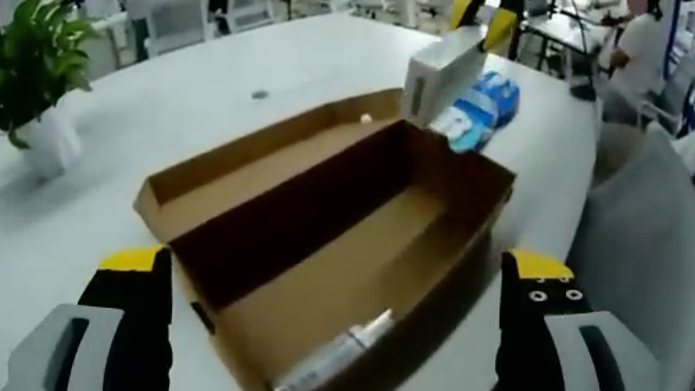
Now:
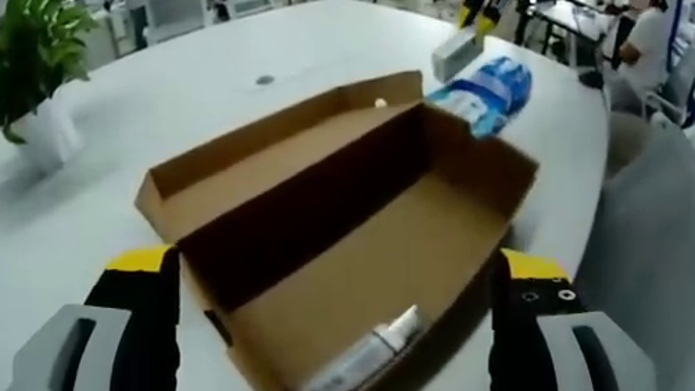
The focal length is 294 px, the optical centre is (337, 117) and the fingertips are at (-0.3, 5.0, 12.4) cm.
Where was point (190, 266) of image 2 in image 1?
[182, 267]
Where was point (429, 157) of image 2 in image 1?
[413, 169]
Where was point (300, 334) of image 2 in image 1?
[281, 332]
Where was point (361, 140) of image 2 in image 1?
[344, 153]
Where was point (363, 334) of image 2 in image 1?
[339, 334]
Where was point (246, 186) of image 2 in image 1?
[237, 193]
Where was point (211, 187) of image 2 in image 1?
[206, 194]
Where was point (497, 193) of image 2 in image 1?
[475, 203]
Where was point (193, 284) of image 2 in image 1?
[185, 284]
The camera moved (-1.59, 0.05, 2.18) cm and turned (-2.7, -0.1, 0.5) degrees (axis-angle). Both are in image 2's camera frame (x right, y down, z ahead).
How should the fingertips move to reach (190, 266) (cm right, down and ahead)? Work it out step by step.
In image 1: (182, 267)
Lens distortion: too large to triangulate
Depth by eye ≈ 17.9 cm
Right of the camera ≈ -10.9 cm
Down from the camera ≈ 11.2 cm
From the fingertips = (right, down, depth) - fingertips = (-10.9, 11.2, 17.9) - (-0.3, 5.0, 12.4) = (-10.6, 6.2, 5.5) cm
Is that point where the fingertips would close? no
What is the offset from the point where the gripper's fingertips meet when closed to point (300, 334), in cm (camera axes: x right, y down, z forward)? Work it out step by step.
In image 1: (281, 332)
Lens distortion: noticeable, but triangulation still works here
Corrected for the turn = (281, 332) rotated by (2.7, 0.1, -0.5) degrees = (285, 312)
Shift in y = 312 - 334 = -22 px
Pixels from centre = 312 - 117 = 195 px
Depth = (focal length * move down - pixels from centre * move ahead) / shift = (294 * 0.05 - 195 * 2.18) / (-22) = (14.7 - 425.1) / (-22) = -410.4 / (-22) = 18.7 cm
Right of the camera ≈ -2.9 cm
Down from the camera ≈ 17.4 cm
From the fingertips = (right, down, depth) - fingertips = (-2.9, 17.4, 18.7) - (-0.3, 5.0, 12.4) = (-2.6, 12.4, 6.3) cm
Is that point where the fingertips would close? no
